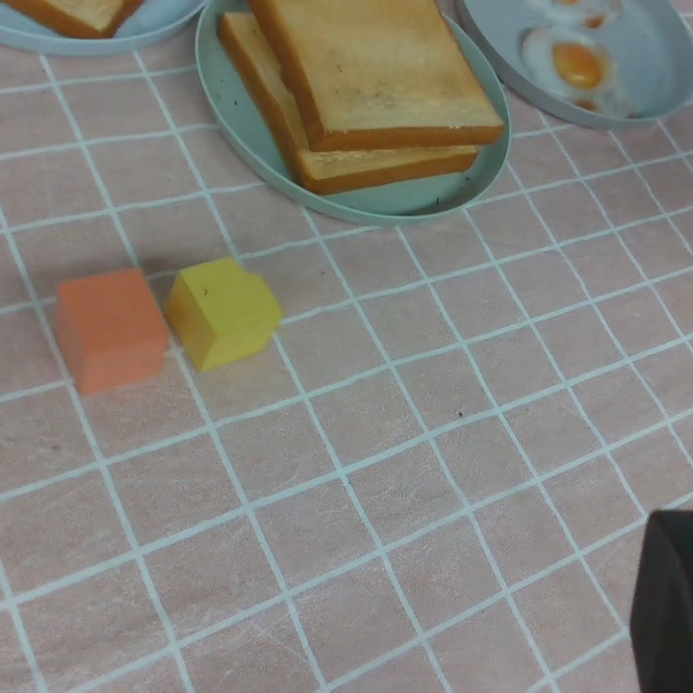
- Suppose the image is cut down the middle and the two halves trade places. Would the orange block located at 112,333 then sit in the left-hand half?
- No
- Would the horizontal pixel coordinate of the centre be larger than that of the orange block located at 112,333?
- Yes
